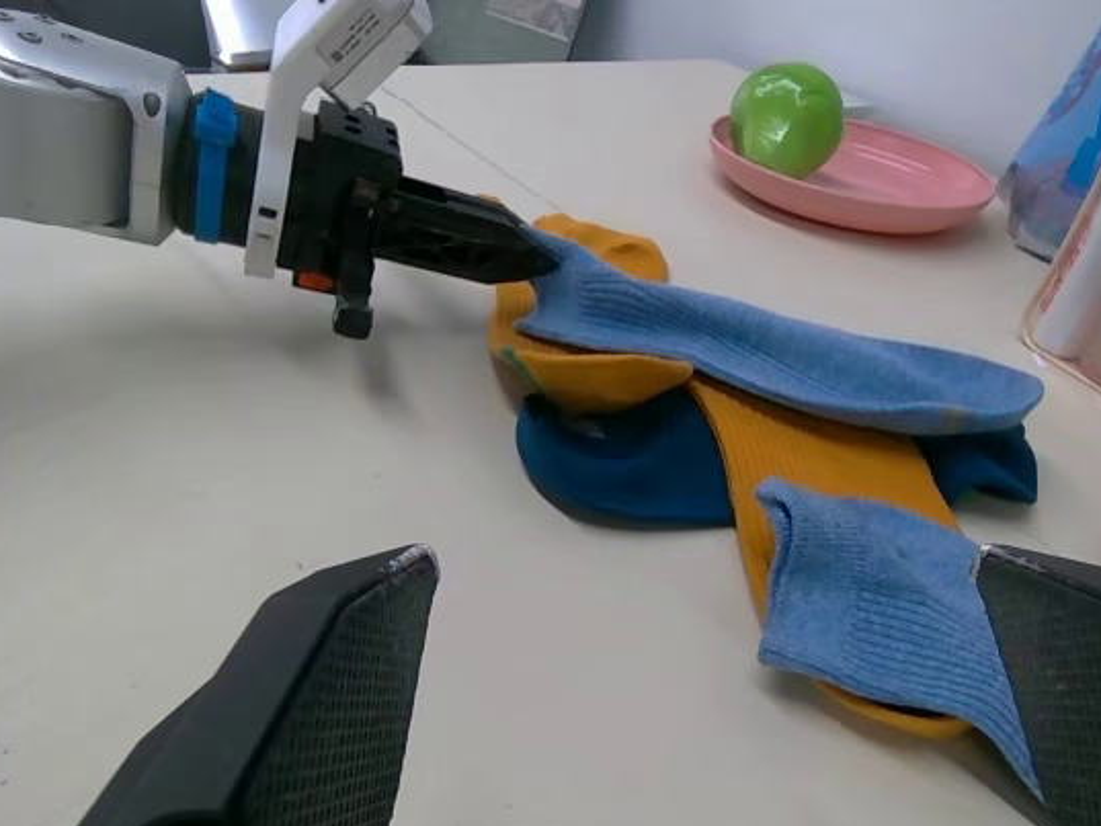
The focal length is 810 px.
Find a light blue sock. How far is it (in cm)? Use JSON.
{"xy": [901, 388], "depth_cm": 32.6}
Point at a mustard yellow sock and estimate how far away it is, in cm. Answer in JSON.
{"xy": [769, 439], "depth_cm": 29.8}
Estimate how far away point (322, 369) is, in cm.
29.8
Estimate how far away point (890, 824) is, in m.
0.190
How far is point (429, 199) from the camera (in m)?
0.300
